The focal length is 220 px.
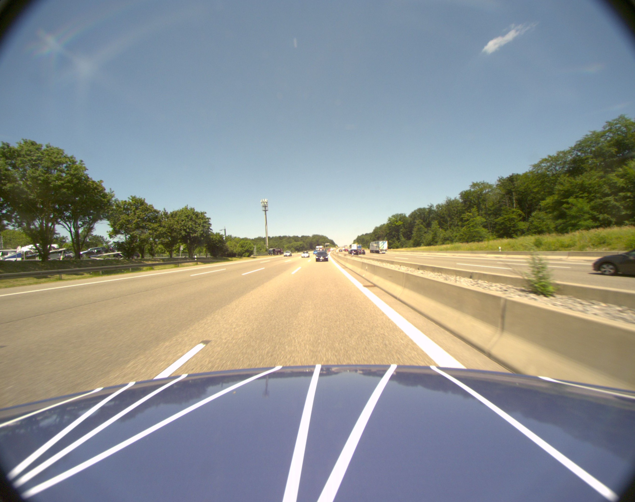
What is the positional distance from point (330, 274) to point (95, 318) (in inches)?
457

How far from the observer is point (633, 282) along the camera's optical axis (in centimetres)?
943

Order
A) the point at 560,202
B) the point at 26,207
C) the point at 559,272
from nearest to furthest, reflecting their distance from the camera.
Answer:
the point at 559,272
the point at 26,207
the point at 560,202

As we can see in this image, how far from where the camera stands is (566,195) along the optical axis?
1394 inches

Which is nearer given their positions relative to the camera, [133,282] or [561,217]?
[133,282]

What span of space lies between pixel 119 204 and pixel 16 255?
3751cm

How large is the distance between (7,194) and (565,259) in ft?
166

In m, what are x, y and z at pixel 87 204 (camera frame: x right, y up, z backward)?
(-22.42, 4.69, -21.57)

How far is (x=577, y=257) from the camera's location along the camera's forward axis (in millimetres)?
20759

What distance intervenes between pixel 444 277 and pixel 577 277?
29.5 ft

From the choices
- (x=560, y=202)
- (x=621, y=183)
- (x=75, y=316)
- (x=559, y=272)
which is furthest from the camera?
(x=560, y=202)

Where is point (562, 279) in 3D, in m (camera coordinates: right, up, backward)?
(11.48, -1.24, -10.50)

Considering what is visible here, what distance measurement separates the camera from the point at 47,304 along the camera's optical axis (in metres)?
7.87

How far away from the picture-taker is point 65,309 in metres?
7.09

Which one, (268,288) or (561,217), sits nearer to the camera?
(268,288)

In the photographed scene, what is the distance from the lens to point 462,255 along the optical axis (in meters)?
37.8

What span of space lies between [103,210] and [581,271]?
39.3 meters

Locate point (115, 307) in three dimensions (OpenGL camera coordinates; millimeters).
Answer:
(-6631, -1755, -7265)

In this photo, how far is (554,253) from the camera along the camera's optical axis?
74.8 ft

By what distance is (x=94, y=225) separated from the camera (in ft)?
86.3

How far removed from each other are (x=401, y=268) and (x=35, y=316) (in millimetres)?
13759

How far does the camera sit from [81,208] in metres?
21.4

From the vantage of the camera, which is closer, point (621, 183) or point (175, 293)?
point (175, 293)
